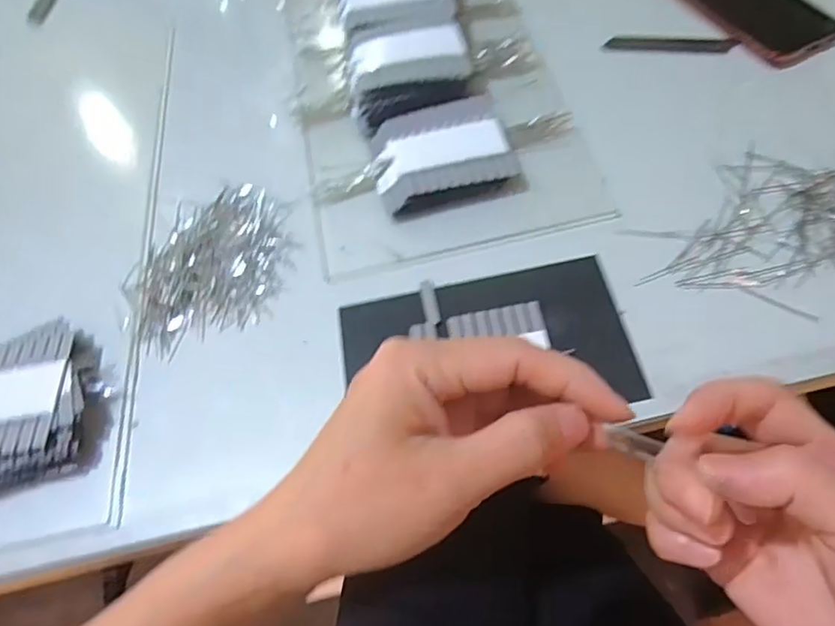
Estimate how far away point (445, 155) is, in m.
0.416
